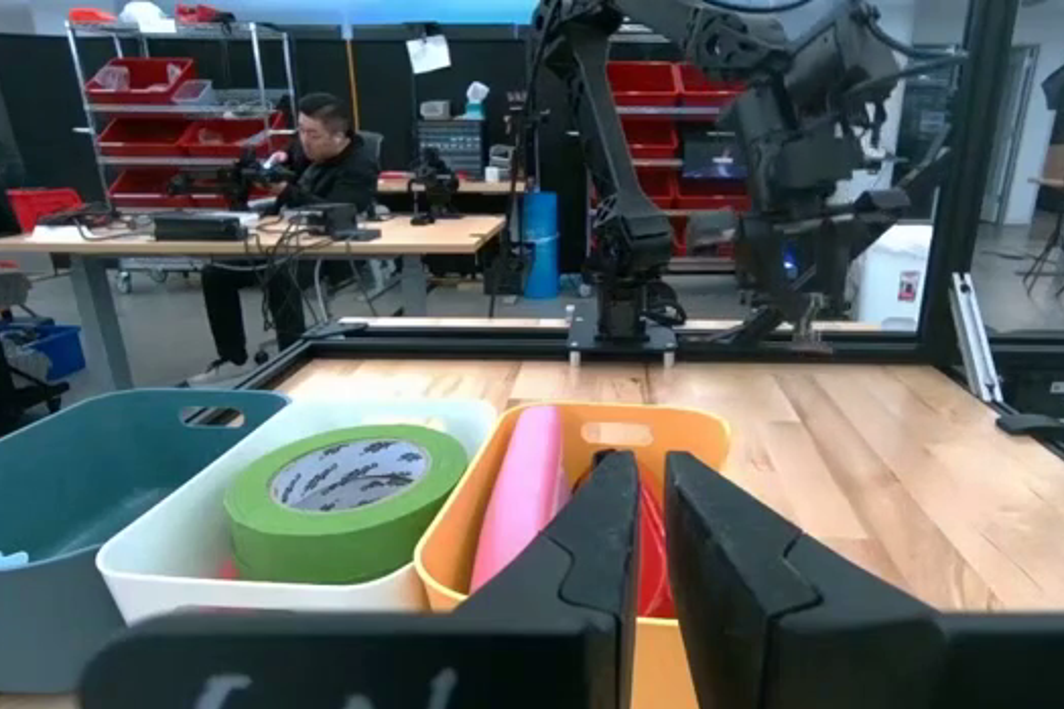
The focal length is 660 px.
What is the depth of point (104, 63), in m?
3.933
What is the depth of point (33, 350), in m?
2.656
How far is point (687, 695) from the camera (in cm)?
25.1
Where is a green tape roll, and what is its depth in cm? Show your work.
Position in the image: (334, 504)
Endpoints: (226, 503), (441, 503)
Size in the image = 441 - 226 = 215 px
True size ~ 10.4 cm
Distance = focal length * true size / size in the image = 660 * 10.4 / 215 = 31.9 cm
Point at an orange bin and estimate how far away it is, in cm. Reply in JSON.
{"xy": [650, 429], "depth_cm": 46.2}
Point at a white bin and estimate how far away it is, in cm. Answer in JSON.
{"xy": [163, 559], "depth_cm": 30.2}
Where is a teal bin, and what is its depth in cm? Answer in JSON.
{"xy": [45, 490], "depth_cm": 40.6}
